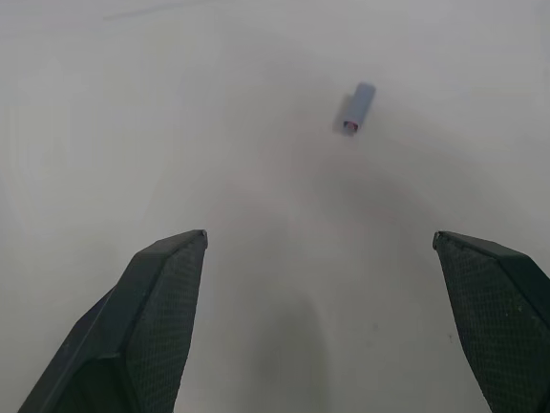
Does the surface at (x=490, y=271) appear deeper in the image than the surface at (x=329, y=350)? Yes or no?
no
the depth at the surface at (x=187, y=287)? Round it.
3 inches
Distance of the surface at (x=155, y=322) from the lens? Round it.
3 inches
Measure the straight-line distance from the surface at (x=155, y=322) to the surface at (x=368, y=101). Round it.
7 inches
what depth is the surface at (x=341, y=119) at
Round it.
8 inches
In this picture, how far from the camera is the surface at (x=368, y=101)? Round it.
8 inches
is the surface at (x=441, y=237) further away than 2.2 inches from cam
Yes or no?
yes
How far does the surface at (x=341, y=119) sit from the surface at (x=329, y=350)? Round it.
5 inches
